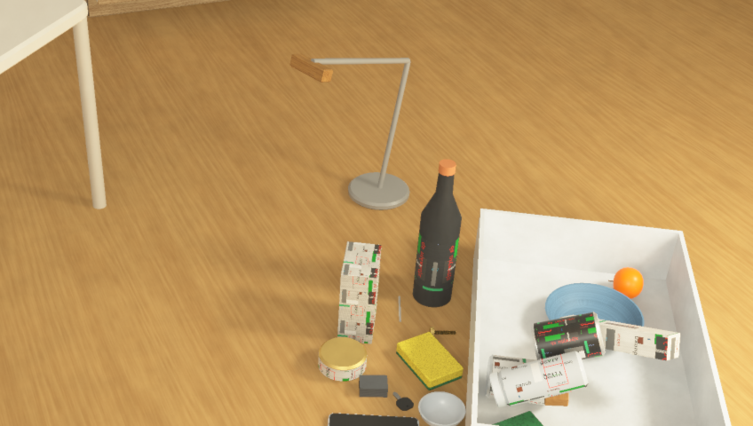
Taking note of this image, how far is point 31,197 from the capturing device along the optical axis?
85.36 inches

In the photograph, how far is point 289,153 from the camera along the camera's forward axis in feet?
7.821

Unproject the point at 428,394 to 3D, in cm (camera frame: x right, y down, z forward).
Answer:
(8.8, 30.7, 171.2)

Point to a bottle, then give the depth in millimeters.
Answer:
[438, 242], 1859 millimeters

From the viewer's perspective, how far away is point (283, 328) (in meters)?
1.866

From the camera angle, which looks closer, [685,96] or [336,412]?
[336,412]

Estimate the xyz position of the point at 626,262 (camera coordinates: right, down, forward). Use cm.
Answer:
(50.5, 10.0, 204.7)

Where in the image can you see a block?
(373, 386)

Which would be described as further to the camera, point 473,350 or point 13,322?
point 13,322

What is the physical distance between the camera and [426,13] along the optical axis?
3.129 metres

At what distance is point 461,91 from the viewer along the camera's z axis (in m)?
2.705

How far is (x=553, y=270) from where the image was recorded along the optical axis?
206.3 centimetres

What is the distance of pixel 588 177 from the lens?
2382mm

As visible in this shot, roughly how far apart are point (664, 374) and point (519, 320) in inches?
11.02

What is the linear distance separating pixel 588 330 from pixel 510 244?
426 mm

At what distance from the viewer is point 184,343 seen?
1818 millimetres

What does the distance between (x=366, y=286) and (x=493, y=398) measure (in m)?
0.290

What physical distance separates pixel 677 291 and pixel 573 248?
22.1 centimetres

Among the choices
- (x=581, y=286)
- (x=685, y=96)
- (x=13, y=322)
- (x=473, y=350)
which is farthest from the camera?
(x=685, y=96)
